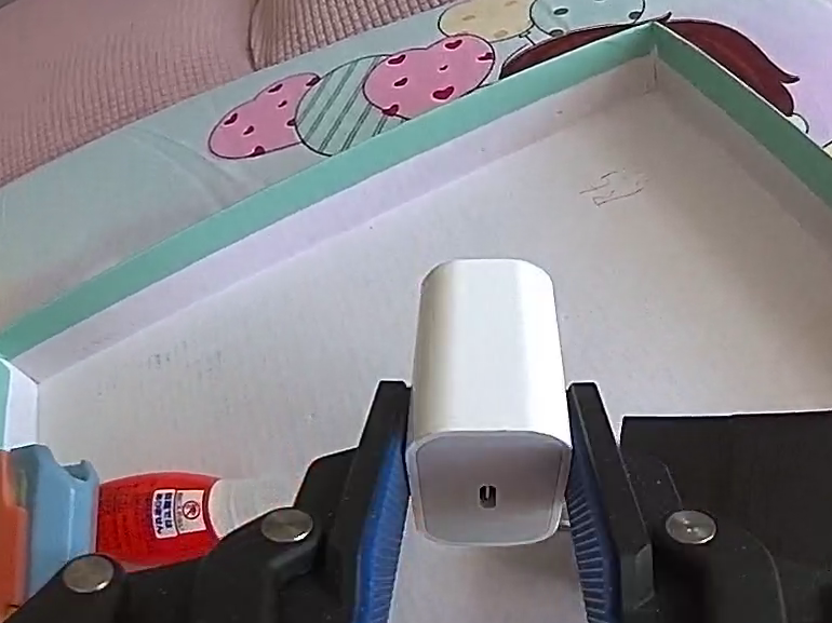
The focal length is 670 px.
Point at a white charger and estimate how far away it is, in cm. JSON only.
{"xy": [490, 424], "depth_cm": 10.3}
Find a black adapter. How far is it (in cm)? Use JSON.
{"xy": [779, 469], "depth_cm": 12.3}
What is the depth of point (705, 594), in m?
0.065
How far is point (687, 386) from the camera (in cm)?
17.1
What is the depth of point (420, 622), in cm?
14.3
